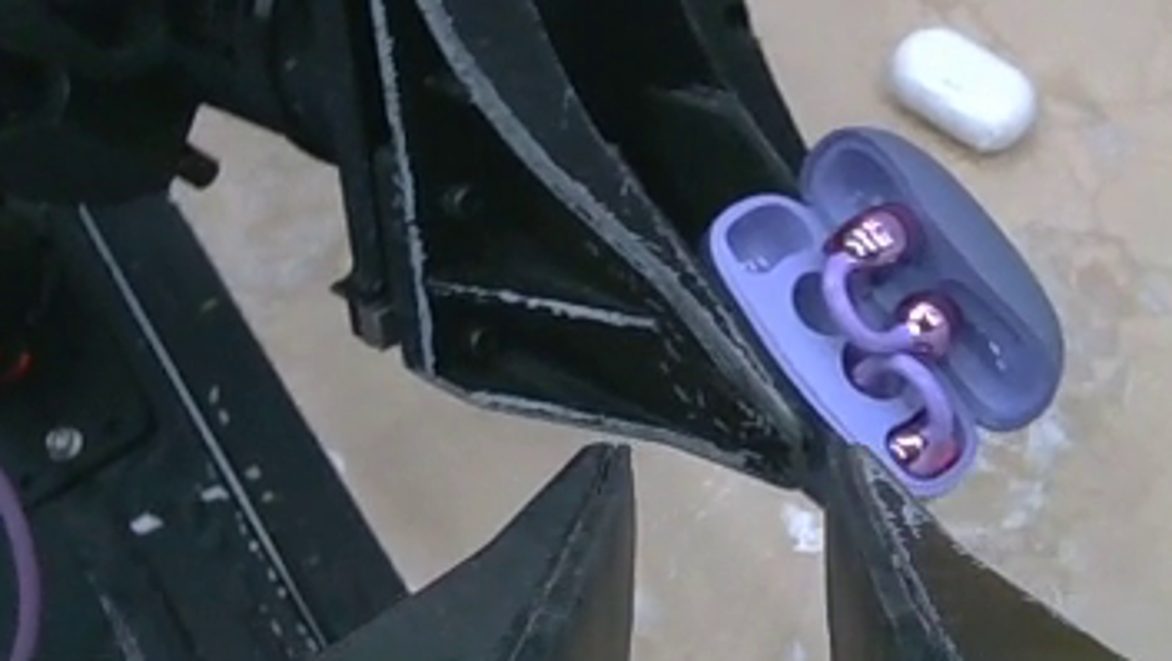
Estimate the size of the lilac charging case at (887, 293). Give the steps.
Physical size ~ 5.7 cm
Opposite edges: (800, 185), (997, 431)
Size in the image = sqrt((997 - 800)**2 + (431 - 185)**2) = 315 px
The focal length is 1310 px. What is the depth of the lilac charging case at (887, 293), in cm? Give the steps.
Depth = focal length * physical size / size in the image = 1310 * 5.7 / 315 = 23.7 cm
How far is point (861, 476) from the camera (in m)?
0.128
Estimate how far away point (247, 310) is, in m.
0.567
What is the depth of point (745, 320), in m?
0.225
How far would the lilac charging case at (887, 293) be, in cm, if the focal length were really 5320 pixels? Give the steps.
Depth = focal length * physical size / size in the image = 5320 * 5.7 / 315 = 96.3 cm
